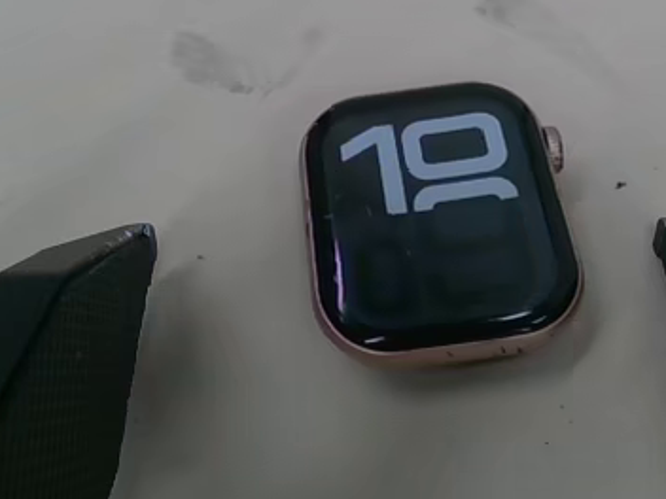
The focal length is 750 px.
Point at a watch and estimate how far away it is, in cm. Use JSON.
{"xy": [441, 250], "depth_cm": 9.3}
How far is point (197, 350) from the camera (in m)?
0.100
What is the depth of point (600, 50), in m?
0.121
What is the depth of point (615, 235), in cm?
10.3
